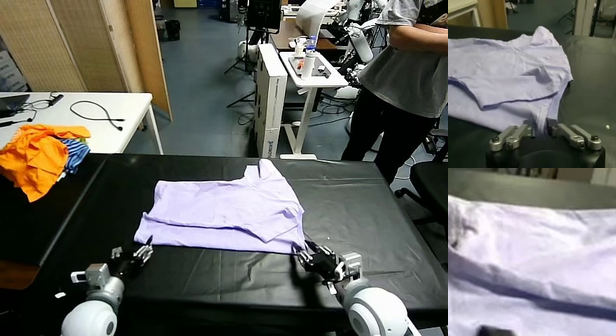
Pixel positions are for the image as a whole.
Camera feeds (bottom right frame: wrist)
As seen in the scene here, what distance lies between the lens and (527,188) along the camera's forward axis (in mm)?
546

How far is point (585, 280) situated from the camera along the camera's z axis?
33.3 centimetres

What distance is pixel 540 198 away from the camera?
1.717 feet

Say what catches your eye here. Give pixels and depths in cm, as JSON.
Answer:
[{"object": "T-shirt", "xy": [609, 285], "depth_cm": 33.8}]

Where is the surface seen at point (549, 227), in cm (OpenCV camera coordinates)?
(1.7, -2.6, 41.7)

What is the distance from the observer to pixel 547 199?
524mm

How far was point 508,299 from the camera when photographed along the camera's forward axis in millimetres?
286

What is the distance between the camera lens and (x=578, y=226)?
1.427ft

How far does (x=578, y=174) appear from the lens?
1460mm

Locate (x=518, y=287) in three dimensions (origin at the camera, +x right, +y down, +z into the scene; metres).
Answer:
(-0.011, 0.027, 0.290)

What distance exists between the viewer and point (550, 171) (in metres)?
1.748

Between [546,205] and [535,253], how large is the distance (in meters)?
0.152
